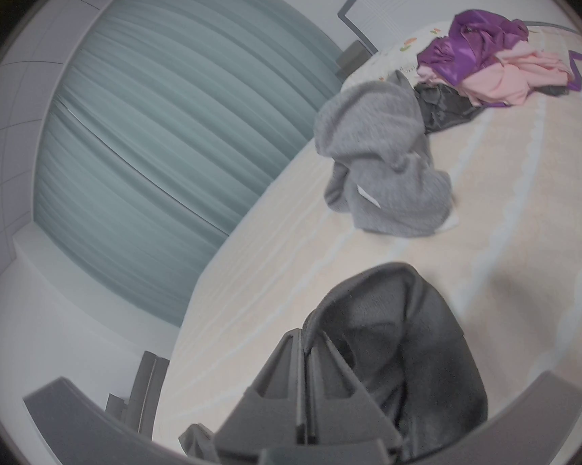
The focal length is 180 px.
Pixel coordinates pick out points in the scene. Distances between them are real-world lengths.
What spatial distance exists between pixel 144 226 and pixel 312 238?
5.501 ft

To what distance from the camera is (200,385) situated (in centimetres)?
28.4

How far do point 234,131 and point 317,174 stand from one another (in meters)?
0.985

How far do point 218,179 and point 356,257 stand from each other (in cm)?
130.4

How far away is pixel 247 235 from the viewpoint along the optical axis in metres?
0.686

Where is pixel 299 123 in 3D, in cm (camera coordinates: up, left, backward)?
(78.8, -5.3, -115.8)

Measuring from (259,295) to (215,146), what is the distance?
1.209 metres

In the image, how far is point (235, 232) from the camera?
982mm

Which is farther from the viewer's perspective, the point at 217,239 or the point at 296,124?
the point at 217,239

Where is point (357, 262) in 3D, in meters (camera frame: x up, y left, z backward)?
(-0.033, -0.073, -0.183)

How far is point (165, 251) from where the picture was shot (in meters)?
1.434

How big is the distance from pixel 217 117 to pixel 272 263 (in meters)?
1.216

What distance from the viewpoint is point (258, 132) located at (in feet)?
3.764

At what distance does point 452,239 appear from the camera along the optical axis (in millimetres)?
111

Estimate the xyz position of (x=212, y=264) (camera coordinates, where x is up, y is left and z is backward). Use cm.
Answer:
(-19.3, 48.4, -102.2)

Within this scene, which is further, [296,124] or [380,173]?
[296,124]

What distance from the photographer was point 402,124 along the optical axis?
0.158m

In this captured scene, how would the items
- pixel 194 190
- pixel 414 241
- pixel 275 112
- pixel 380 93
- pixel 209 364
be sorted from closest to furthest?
pixel 414 241, pixel 380 93, pixel 209 364, pixel 275 112, pixel 194 190

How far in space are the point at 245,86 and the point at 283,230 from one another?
3.932ft

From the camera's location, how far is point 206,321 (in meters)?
0.482

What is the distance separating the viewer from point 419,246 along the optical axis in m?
0.134

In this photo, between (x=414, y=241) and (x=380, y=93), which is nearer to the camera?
(x=414, y=241)

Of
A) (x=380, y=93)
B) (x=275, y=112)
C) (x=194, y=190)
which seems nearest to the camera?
(x=380, y=93)
